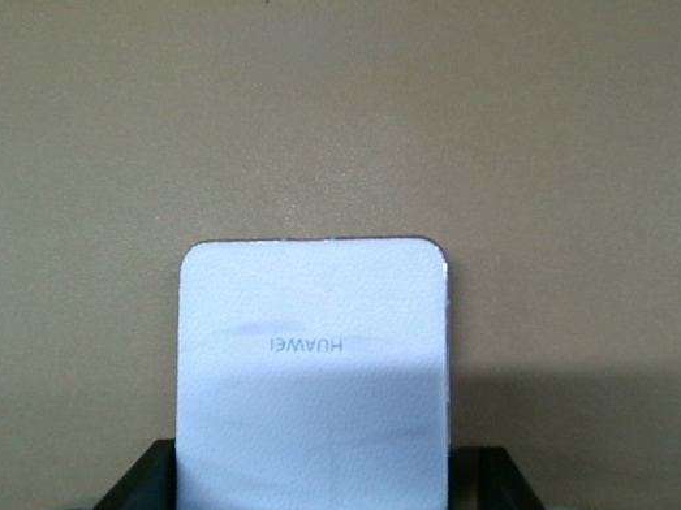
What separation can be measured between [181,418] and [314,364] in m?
0.04

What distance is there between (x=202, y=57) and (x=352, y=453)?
0.439ft

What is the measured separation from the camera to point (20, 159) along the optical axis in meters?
0.17

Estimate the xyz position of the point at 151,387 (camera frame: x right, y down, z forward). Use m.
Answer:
(-0.058, 0.041, 0.158)

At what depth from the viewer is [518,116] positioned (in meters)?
0.16

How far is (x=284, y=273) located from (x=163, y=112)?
2.89 inches

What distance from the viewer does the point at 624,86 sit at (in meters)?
0.15

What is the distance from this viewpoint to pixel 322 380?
0.14 m

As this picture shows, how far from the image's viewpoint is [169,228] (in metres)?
0.16

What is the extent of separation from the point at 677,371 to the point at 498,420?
0.06 m

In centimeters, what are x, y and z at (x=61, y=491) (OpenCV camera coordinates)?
(-8.6, 7.3, 15.7)

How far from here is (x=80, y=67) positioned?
0.578 feet

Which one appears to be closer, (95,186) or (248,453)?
(248,453)

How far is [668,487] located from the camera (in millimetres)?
136

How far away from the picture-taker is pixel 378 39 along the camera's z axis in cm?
16.5

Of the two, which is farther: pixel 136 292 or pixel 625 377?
pixel 136 292

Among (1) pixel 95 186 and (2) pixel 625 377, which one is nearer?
(2) pixel 625 377

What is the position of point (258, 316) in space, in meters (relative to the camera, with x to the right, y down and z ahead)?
(-0.022, 0.017, 0.140)

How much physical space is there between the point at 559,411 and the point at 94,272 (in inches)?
5.92

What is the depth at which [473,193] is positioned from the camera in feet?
0.51

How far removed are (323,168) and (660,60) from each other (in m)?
0.11
